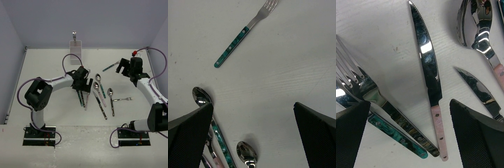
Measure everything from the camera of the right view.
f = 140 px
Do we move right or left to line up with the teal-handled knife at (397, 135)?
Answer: left
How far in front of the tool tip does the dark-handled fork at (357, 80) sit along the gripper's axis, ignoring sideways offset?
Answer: approximately 1.7 cm
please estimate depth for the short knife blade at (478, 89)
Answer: approximately 18.0 cm
